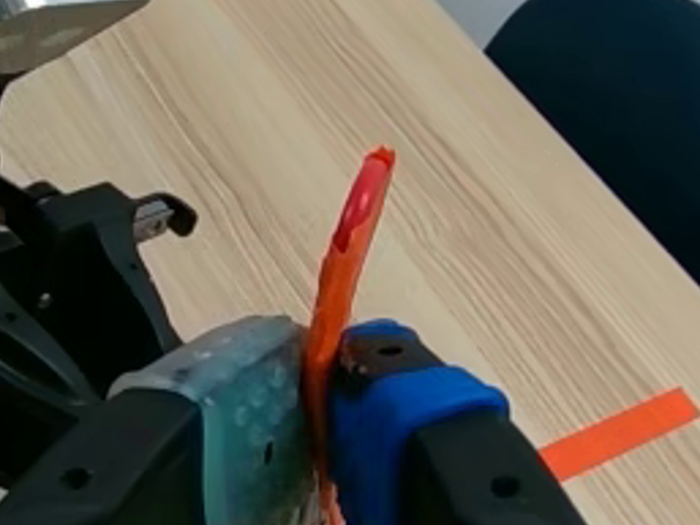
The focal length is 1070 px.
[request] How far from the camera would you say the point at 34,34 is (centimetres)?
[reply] 24.4 centimetres
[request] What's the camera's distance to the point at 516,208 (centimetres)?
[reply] 60.5 centimetres
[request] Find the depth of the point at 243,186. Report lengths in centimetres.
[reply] 57.6 centimetres
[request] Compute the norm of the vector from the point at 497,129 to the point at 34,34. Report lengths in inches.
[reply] 17.2 inches
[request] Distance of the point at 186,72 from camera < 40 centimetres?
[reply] No
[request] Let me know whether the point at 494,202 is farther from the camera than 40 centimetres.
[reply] Yes
